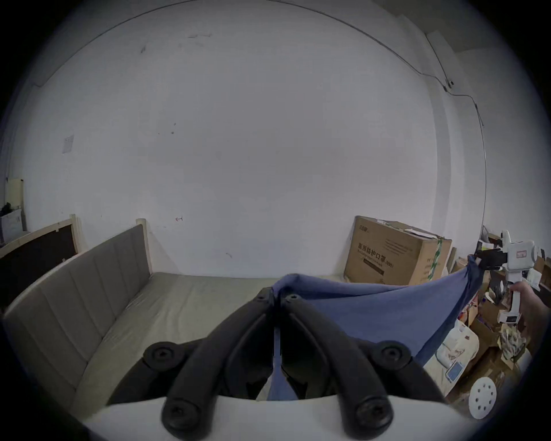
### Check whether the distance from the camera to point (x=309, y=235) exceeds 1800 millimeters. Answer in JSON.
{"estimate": false}

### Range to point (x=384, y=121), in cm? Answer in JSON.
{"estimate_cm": 102.7}

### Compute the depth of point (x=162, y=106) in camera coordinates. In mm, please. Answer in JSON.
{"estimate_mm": 721}

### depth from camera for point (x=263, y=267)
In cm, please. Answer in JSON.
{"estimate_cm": 110.0}

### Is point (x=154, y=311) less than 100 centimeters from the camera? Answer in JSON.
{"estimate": true}

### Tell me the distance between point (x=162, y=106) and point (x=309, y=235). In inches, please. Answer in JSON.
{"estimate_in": 53.5}

